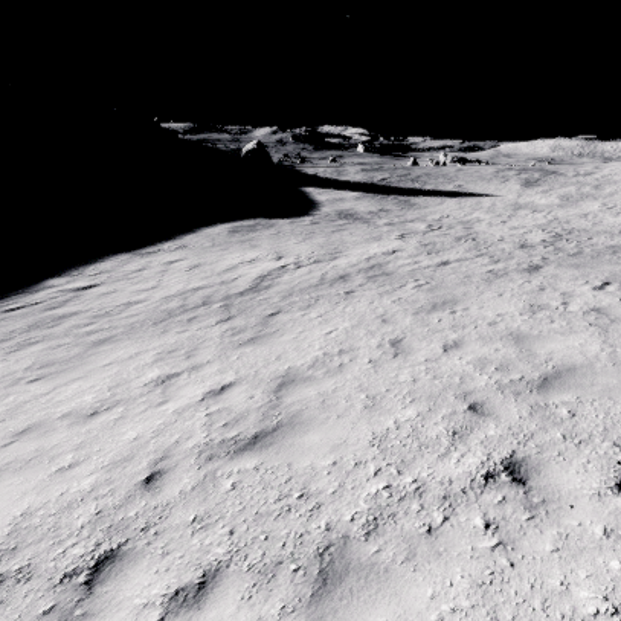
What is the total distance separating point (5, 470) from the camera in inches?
276

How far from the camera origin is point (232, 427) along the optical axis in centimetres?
720

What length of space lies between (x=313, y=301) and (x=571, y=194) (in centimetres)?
2952

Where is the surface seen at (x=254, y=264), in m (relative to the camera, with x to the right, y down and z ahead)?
(-2.11, -1.83, 18.32)

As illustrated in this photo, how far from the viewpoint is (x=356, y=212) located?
3430 centimetres

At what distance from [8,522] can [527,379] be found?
6.81 meters

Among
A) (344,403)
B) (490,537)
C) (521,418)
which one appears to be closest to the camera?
(490,537)

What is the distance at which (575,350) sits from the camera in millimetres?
7995

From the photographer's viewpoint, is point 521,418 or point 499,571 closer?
point 499,571

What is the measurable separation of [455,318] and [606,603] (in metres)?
6.78

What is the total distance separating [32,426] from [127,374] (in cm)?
194

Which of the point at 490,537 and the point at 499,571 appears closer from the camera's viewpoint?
the point at 499,571

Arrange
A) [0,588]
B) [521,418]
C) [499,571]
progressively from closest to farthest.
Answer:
[499,571] < [0,588] < [521,418]

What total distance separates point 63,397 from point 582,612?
8.45 m

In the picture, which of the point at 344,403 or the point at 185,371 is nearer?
the point at 344,403

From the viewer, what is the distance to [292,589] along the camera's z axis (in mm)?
4399

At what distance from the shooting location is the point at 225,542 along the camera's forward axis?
16.6ft

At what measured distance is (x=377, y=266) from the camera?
16.1 metres

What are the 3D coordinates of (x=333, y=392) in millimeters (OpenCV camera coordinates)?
(357, 1203, 7721)

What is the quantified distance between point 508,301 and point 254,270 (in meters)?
9.19

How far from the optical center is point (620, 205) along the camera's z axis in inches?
1062

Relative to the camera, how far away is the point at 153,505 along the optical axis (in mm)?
5806

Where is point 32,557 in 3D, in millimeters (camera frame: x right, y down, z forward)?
(-2769, 2413, 5295)
